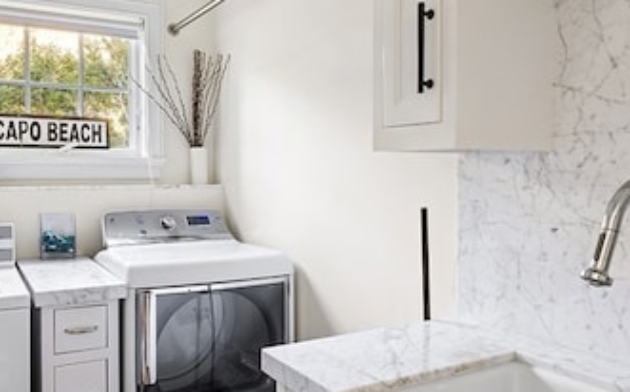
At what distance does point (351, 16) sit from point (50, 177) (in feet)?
5.35

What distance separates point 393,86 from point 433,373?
2.14ft

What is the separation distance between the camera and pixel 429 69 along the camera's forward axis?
1312mm

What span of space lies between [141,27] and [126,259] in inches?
53.3

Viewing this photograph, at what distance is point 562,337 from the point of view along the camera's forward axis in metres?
1.42

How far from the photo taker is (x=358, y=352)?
134 centimetres

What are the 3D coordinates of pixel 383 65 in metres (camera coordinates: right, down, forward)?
(0.16, -0.31, 1.44)

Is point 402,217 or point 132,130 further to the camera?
point 132,130

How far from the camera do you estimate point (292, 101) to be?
2.47 m

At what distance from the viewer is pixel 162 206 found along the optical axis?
2.91 meters

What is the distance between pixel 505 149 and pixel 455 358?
1.58ft

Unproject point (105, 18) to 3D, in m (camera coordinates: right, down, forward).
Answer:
(-1.06, -0.90, 2.88)

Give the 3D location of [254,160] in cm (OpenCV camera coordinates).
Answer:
(-30, -17, 278)

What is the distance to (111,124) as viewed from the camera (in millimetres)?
2954

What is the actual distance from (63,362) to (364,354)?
3.88ft

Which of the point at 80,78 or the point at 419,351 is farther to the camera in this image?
the point at 80,78

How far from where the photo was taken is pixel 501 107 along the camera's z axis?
1347 mm

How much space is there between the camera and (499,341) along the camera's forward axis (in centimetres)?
146

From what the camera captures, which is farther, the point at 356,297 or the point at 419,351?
the point at 356,297

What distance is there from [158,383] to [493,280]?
4.03ft

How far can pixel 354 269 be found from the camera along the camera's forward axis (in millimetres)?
2136

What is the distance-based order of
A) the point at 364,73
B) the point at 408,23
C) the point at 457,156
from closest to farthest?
the point at 408,23, the point at 457,156, the point at 364,73

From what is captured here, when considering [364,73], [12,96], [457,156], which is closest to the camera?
[457,156]
